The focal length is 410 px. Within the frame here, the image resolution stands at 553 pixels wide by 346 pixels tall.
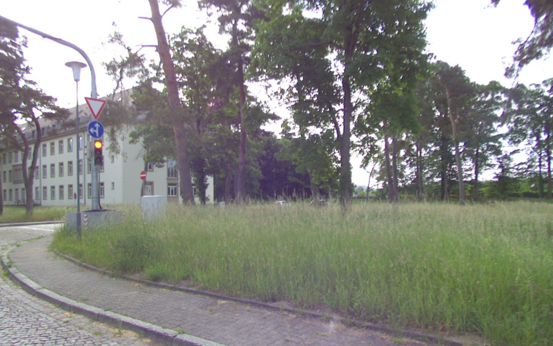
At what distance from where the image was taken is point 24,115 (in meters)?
27.9

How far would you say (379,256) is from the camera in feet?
17.3

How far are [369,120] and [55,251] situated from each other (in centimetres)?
1493

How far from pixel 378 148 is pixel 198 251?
16575 millimetres

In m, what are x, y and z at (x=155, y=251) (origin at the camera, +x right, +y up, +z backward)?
(-2.44, -1.54, -7.93)

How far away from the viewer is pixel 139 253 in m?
7.61

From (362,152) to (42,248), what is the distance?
54.3 ft

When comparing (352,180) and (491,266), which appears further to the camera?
(352,180)

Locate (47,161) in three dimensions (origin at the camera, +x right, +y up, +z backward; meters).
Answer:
(-37.57, 1.96, -63.91)

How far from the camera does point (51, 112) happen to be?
102ft

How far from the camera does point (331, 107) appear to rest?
880 inches

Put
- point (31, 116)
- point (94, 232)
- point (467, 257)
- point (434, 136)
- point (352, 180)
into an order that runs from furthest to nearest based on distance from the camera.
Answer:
1. point (434, 136)
2. point (31, 116)
3. point (352, 180)
4. point (94, 232)
5. point (467, 257)

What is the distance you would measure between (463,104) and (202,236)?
48.0 m

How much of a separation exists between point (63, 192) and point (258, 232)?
62798mm

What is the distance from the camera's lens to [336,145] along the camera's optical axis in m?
20.8

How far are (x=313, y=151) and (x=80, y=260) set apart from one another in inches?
570

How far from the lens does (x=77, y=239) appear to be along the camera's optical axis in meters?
10.2

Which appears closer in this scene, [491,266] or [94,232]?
[491,266]

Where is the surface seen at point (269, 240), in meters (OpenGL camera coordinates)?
(-0.12, -1.08, -6.64)

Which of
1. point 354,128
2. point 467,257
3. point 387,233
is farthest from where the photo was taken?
point 354,128

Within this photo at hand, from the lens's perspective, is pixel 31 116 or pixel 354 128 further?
pixel 31 116

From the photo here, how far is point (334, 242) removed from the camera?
19.6 feet

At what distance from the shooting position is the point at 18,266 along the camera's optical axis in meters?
8.82
